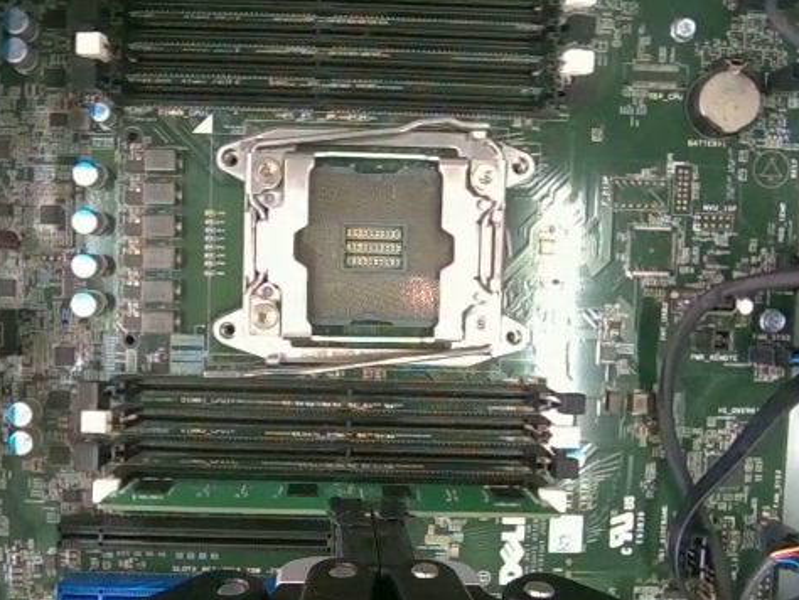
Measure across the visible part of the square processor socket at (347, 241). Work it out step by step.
Physical size ~ 8.3 cm
Endpoints: (245, 240), (503, 245)
Size in the image = sqrt((503 - 245)**2 + (245 - 240)**2) = 258 px
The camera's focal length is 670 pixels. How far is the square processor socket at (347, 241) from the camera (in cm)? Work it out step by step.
Distance from the camera = focal length * physical size / size in the image = 670 * 8.3 / 258 = 21.6 cm
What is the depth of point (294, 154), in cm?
20.9
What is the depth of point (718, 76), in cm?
21.2
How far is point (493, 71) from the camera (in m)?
0.213
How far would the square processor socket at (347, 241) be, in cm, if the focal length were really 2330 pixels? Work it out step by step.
Distance from the camera = focal length * physical size / size in the image = 2330 * 8.3 / 258 = 75.0 cm
